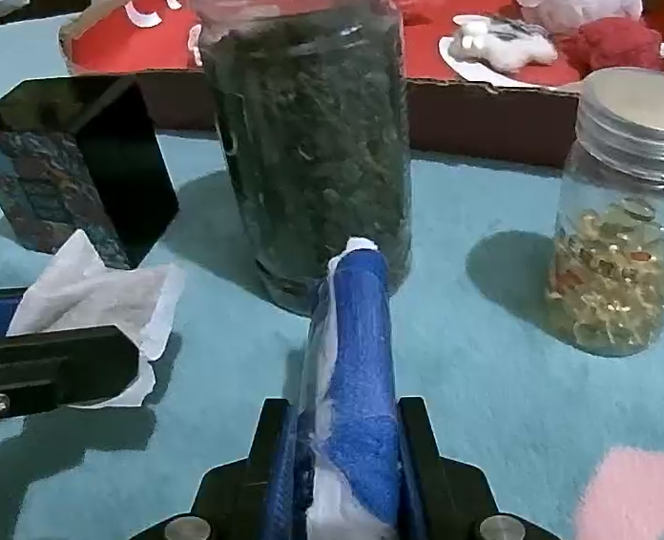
From where the camera stands, is the blue pack near <356, 384> or point <606, 299> closer?

blue pack near <356, 384>

From where the camera stands, is point <143, 286> or point <371, 371> closer?

point <371, 371>

From where the camera stands, is point <31, 222> or point <368, 29> closer?

point <368, 29>

Give me the range from the camera to point <447, 202>. Use millimeters. Number only.

231

What distance is point <520, 258> from the camera at in millimeters? Number only.

203

Measure the blue pack near <356, 384> to point <368, 29>, straight line. Use millimeters. Number only.

86

What distance separates point <143, 286> from point <31, 222> in millimeters? Number only.

111

